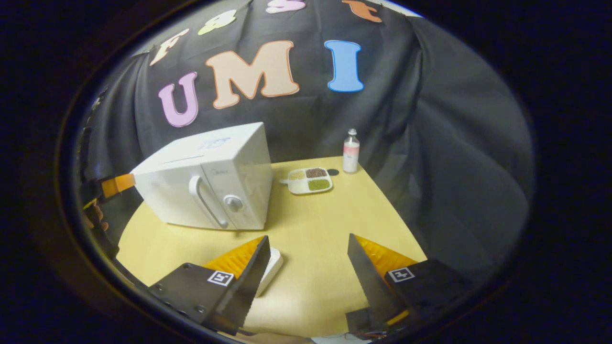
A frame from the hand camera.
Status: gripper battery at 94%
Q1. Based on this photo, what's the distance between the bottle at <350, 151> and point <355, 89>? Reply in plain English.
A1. 0.334 meters

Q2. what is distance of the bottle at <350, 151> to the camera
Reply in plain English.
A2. Approximately 0.559 meters.

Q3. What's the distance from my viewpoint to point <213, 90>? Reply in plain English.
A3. 0.464 meters, roughly.

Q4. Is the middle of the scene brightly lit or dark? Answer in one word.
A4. Bright

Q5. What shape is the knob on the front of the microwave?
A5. Round

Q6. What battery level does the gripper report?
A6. The gripper reports a battery level of 94%.

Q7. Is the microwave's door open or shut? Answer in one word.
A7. Shut

